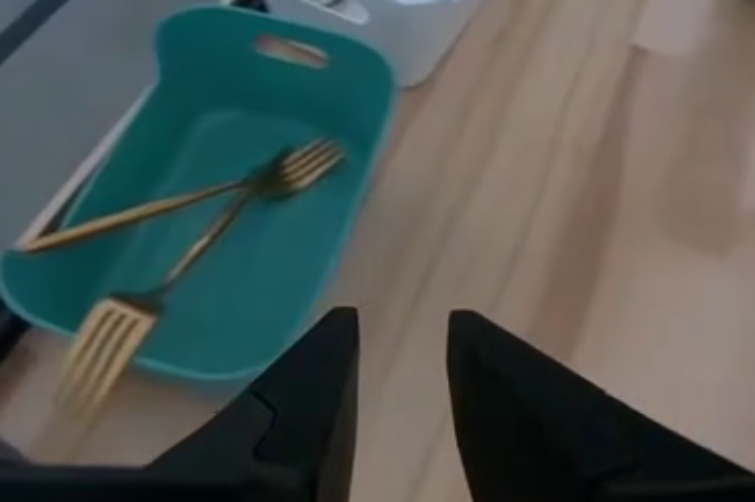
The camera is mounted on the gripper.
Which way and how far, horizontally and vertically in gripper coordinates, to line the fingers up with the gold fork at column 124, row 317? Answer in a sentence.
The sideways and vertical offset from the gripper's axis to the gold fork at column 124, row 317 is 10.8cm left and 7.6cm down.
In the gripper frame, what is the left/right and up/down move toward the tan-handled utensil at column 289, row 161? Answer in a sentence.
Aligning the claw with the tan-handled utensil at column 289, row 161 in the gripper's own frame takes 5.1cm left and 4.5cm down.
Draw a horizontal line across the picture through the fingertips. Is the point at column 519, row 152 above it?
Yes.
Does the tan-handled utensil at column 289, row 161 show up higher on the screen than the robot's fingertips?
Yes.
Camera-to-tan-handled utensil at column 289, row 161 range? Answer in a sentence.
The picture puts the tan-handled utensil at column 289, row 161 at a depth of 41.0cm.
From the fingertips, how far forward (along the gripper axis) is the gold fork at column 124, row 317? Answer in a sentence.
Only counting the approach direction, the gold fork at column 124, row 317 is forward of the fingertip plane by 15.6cm.
